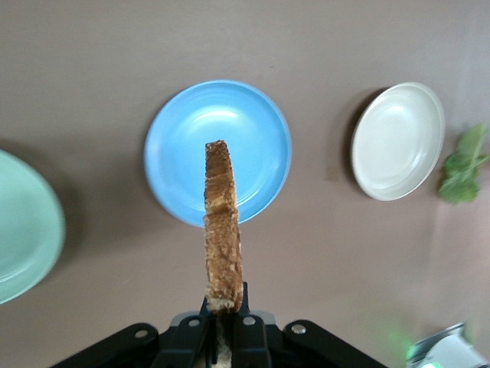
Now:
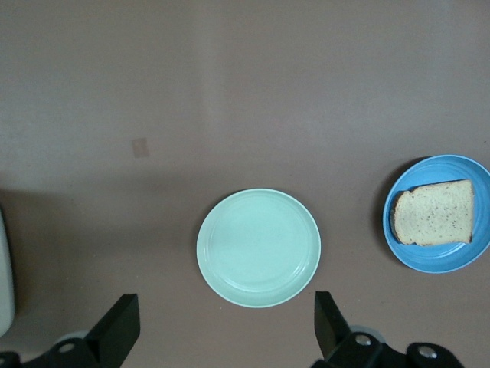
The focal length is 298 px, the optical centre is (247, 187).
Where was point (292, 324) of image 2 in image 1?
[54, 317]
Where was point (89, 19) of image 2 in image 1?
out of view
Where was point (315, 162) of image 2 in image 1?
[35, 95]
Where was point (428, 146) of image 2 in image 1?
[202, 72]
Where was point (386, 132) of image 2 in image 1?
[140, 51]
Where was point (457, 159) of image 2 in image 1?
[233, 87]
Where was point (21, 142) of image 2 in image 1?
out of view
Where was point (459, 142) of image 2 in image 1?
[240, 68]
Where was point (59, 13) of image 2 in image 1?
out of view
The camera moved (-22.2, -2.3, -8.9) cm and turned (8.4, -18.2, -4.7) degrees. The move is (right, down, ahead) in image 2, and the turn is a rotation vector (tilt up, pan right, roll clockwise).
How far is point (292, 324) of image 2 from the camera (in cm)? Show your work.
Match in image 1: (54, 317)
Lens distortion: small
With the camera's turn undone = (54, 317) rotated by (-8.4, 18.2, 4.7) degrees = (150, 338)
Shift in x = 150 - 292 = -142 px
Pixels from centre = 150 - 247 = -97 px
Depth = (focal length * move right - pixels from centre * move ahead) / shift = (298 * (-22.2) - (-97) * (-8.9)) / (-142) = (-6615.6 - 863.3) / (-142) = -7478.9 / (-142) = 52.7 cm
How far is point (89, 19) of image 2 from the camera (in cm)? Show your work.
Match in image 1: out of view, so can't triangulate
Depth by eye ≈ 43.4 cm
